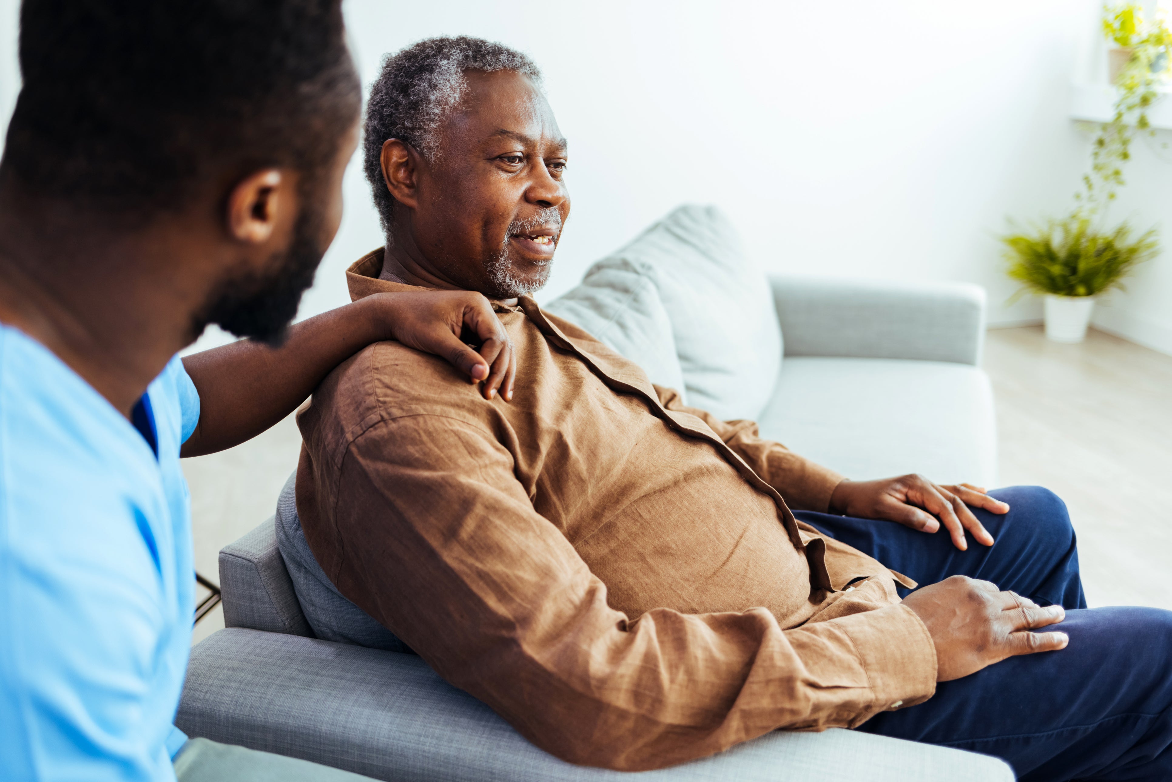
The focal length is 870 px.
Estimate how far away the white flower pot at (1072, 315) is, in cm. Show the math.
Edge pixels: (1043, 306), (1093, 306)
Physical size ≈ 22.9 cm
Size in the image = 1093 - 1043 = 50 px
Distance from the camera = focal length * physical size / size in the image = 870 * 22.9 / 50 = 398.5 cm
